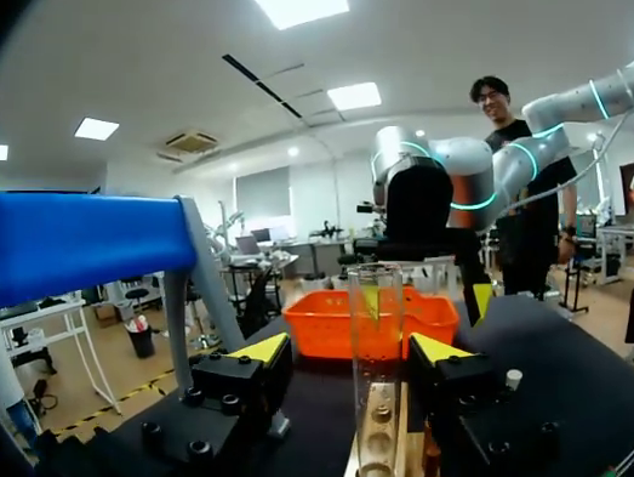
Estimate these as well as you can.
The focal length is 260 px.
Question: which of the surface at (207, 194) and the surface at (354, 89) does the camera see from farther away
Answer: surface at (207, 194)

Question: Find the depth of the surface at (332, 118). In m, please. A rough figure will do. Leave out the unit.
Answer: 3.5

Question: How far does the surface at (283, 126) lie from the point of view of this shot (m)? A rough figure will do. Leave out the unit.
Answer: 3.7

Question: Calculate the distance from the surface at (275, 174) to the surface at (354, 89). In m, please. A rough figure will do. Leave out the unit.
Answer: 3.4

